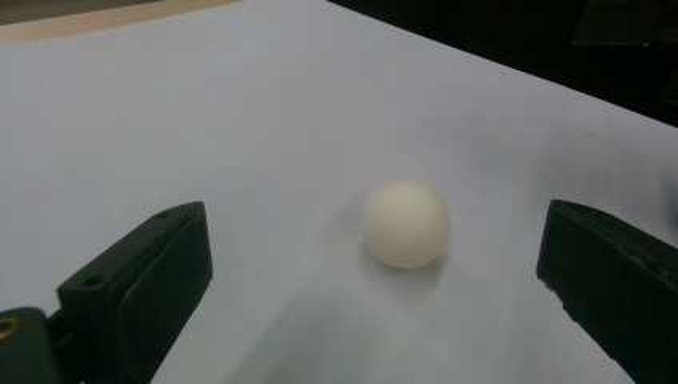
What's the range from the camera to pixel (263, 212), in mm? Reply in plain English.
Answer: The distance between the lens and pixel (263, 212) is 181 mm.
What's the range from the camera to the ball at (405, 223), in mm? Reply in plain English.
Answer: The distance between the lens and the ball at (405, 223) is 142 mm.
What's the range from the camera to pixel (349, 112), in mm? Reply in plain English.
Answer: The distance between the lens and pixel (349, 112) is 260 mm.
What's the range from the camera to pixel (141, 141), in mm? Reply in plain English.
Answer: The distance between the lens and pixel (141, 141) is 207 mm.
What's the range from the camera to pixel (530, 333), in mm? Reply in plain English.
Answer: The distance between the lens and pixel (530, 333) is 152 mm.
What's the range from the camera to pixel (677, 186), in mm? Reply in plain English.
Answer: The distance between the lens and pixel (677, 186) is 246 mm.
